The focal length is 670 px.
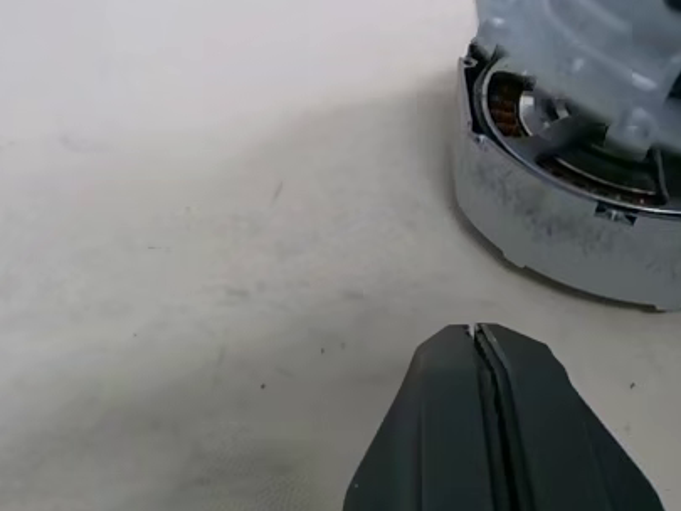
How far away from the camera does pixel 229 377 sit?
0.420ft

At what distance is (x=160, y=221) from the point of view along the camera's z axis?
160 millimetres

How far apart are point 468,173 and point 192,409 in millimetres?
76

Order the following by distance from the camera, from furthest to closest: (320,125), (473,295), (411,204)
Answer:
(320,125) → (411,204) → (473,295)

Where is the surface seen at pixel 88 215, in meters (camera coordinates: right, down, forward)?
(-0.058, -0.009, 0.162)

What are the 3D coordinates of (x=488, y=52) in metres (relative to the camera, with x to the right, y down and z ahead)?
(0.034, -0.046, 0.149)

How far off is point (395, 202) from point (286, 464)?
72 mm

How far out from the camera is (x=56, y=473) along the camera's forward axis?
116 millimetres

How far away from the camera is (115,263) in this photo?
151 mm

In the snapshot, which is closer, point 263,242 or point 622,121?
point 622,121

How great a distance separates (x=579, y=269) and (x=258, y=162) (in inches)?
3.36

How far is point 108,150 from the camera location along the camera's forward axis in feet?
0.590

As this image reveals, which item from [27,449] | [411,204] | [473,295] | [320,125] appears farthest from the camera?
[320,125]

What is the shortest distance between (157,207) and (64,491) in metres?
0.071

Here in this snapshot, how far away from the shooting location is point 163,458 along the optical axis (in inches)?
4.59

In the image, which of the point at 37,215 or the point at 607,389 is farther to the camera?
the point at 37,215

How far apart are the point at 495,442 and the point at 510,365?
0.012 m

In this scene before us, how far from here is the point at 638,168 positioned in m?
0.131

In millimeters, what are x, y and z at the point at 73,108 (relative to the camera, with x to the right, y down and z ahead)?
(-73, -41, 194)

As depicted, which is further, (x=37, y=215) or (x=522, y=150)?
(x=37, y=215)

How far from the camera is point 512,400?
0.069 meters

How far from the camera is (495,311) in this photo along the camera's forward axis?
138 mm

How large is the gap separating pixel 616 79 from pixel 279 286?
0.081m
